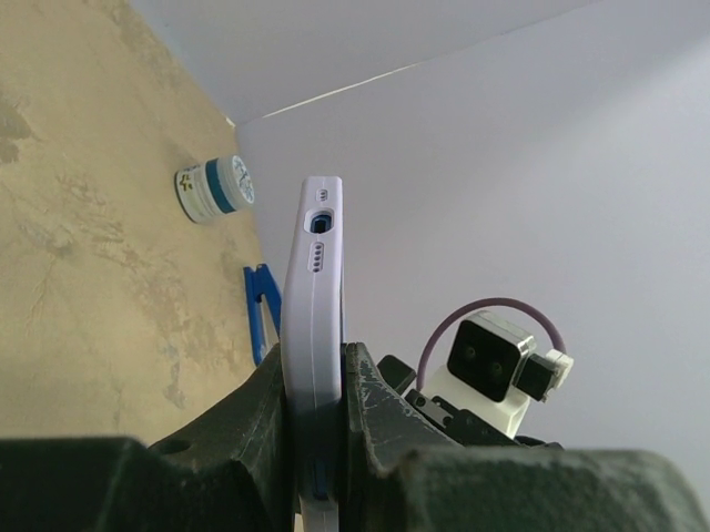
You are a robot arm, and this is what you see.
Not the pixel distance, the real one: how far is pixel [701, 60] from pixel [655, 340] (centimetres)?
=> 46.4
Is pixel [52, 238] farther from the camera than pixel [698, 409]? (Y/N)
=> N.
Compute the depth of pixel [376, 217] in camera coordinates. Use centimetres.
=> 81.1
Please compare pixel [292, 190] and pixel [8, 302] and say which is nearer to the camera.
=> pixel [8, 302]
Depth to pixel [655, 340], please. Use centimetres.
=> 69.7
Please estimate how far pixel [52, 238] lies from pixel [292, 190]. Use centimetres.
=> 55.6
